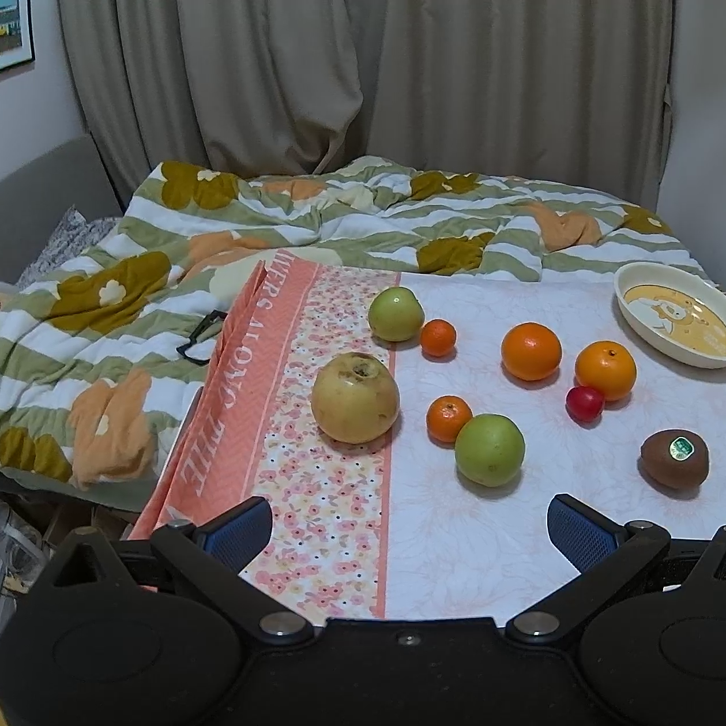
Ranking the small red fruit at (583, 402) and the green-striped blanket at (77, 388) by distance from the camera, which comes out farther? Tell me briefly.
The green-striped blanket, by depth.
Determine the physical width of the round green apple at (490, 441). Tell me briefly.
I'd estimate 5.0 centimeters.
